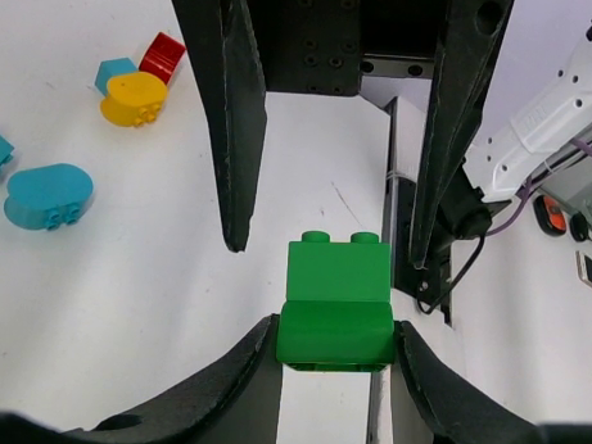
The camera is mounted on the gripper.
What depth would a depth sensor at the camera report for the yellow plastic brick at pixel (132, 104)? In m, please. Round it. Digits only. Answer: 0.49
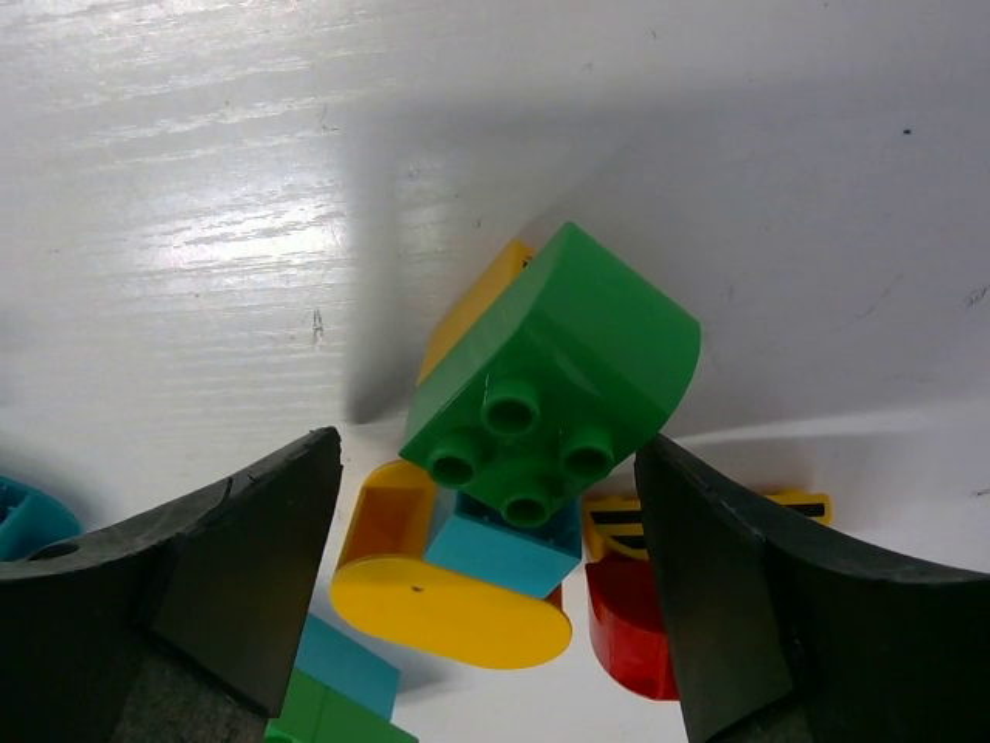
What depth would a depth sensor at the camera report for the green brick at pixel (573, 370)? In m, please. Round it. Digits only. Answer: 0.10
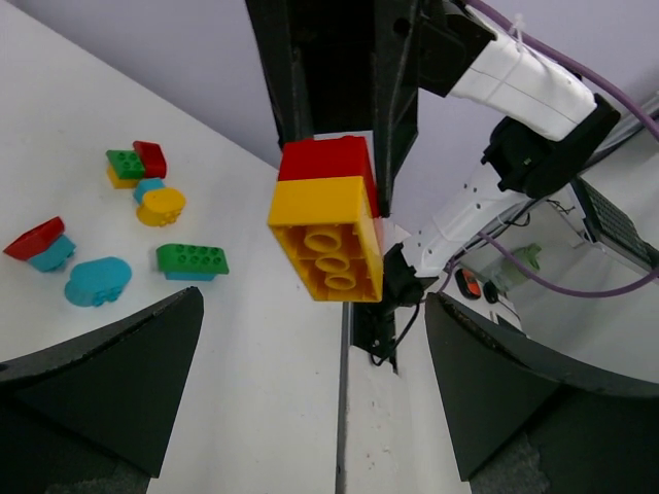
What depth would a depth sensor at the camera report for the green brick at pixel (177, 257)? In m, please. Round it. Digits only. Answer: 0.50
